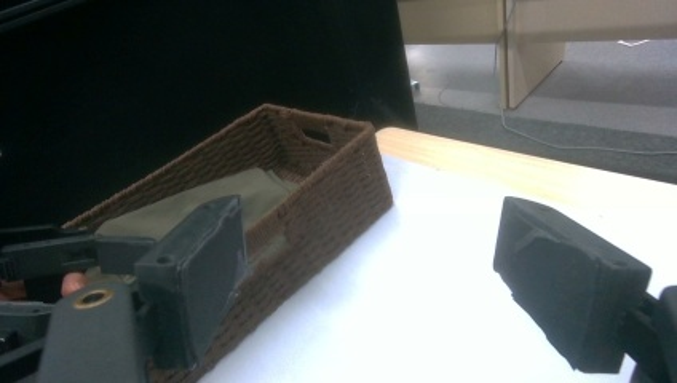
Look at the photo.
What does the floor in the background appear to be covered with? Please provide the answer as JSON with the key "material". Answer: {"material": "carpet"}
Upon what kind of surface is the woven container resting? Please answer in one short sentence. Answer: It is resting on a white surface with a pale wood-coloured edge.
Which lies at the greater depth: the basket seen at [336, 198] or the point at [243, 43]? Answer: point at [243, 43]
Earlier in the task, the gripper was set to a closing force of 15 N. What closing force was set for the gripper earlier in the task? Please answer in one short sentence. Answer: The closing force was set to 15 N.
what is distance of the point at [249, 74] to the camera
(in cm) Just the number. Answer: 129.9
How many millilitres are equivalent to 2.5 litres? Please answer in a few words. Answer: 2,500 millilitres
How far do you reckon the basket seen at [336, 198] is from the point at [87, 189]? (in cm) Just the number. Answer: 100.6
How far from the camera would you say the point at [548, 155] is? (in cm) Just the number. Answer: 140.9
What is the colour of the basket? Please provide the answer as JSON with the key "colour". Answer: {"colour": "brown"}
